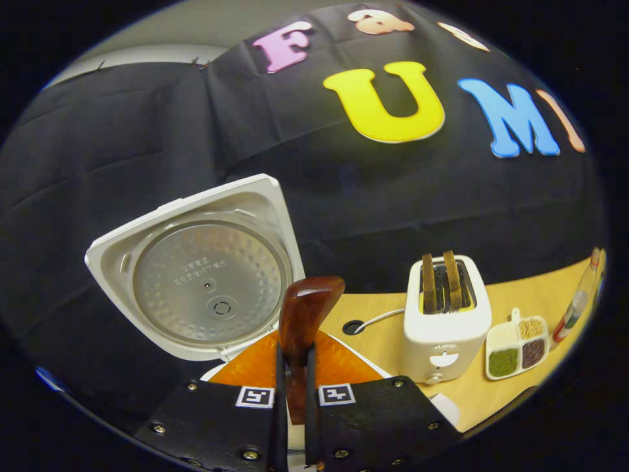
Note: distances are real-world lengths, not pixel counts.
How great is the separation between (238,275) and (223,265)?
0.081 ft

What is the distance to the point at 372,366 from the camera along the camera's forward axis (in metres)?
0.085

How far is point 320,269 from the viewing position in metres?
0.794

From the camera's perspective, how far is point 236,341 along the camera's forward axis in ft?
0.826

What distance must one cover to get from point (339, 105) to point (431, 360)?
0.714m

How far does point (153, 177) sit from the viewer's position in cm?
64.0

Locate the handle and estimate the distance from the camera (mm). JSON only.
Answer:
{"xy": [301, 314], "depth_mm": 89}

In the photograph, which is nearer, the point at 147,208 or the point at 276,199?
the point at 276,199

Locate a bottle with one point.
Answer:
(572, 312)

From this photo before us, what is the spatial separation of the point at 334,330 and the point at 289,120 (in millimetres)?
718

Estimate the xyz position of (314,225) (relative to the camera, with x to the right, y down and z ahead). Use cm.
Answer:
(-0.1, -4.2, 72.5)

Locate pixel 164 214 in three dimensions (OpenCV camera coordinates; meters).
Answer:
(-0.139, -0.024, 0.160)

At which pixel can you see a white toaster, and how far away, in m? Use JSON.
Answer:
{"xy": [445, 321], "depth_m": 0.221}

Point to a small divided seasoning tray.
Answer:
(518, 345)

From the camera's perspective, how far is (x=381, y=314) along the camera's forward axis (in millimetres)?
492

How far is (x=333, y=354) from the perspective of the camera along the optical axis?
9.8 cm

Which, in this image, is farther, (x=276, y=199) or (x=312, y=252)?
(x=312, y=252)

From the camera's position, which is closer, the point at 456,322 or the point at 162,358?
the point at 456,322

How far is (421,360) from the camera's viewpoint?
0.728 ft

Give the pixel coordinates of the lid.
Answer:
(200, 278)

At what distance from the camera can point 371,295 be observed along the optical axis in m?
0.580

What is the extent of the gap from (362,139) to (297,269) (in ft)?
1.626
